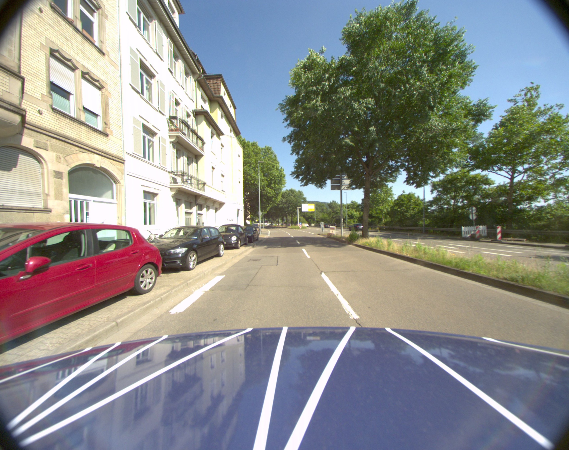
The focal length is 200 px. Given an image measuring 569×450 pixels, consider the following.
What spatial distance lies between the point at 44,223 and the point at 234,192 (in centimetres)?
1813

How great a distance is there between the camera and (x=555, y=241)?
13.7 m

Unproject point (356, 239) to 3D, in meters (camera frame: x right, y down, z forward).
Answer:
(4.98, 0.86, 14.06)

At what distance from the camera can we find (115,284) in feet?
11.4

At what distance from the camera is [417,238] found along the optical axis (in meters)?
22.1

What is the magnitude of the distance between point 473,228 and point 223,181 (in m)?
25.7

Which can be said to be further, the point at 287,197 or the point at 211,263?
the point at 287,197

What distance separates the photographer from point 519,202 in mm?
18175

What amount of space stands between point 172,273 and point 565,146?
26.1 metres

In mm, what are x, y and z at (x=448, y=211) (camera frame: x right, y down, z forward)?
(21035, -1958, 25790)

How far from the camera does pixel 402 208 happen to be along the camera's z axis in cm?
3277

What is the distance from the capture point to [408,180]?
14740 mm

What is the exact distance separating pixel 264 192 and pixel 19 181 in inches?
1647

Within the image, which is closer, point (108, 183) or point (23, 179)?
point (23, 179)

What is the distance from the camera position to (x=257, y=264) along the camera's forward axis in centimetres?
840

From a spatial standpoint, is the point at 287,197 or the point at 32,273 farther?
the point at 287,197

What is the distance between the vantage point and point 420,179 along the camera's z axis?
12.4 metres

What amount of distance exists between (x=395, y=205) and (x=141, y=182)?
3625 cm

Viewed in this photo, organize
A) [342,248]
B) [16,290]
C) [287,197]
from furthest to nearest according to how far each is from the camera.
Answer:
[287,197]
[342,248]
[16,290]

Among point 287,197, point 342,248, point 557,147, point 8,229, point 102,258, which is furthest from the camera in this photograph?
point 287,197

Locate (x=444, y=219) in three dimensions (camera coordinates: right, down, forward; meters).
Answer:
(20.05, -1.02, 25.16)

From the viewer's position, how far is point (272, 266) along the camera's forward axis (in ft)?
26.1

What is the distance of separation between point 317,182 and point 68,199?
13216mm
